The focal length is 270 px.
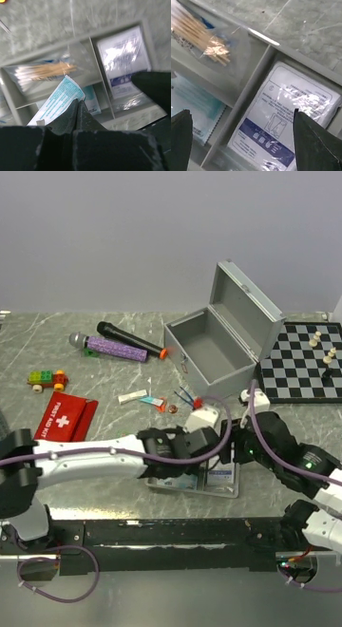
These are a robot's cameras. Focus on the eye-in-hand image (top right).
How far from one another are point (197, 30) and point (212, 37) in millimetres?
17

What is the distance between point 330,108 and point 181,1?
0.174 m

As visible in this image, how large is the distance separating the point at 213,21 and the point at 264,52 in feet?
0.222

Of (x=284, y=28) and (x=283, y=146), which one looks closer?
(x=283, y=146)

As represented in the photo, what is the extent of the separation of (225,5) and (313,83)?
12.6 cm

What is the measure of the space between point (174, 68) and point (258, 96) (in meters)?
0.093

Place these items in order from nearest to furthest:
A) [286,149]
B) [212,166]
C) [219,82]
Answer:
[286,149], [212,166], [219,82]

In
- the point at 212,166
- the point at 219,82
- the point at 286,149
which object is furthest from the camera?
the point at 219,82

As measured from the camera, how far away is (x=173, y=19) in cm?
26.8

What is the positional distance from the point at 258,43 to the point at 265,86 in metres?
0.040

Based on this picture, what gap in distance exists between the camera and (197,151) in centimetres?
27.7

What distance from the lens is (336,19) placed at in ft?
0.847

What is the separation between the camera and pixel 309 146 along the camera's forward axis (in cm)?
10.5

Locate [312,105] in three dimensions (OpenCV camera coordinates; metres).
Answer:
(0.047, 0.017, 0.229)

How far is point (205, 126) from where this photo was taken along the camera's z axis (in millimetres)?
287

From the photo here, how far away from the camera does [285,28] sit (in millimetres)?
270

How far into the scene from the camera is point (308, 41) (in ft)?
0.868

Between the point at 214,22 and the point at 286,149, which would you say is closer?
the point at 286,149

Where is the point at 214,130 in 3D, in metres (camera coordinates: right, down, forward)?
(-0.045, 0.047, 0.287)

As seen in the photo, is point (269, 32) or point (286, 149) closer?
point (286, 149)

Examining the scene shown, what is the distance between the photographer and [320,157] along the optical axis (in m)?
0.088

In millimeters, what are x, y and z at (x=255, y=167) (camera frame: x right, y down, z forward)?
(-1, 73, 245)

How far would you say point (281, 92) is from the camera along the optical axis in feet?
0.798
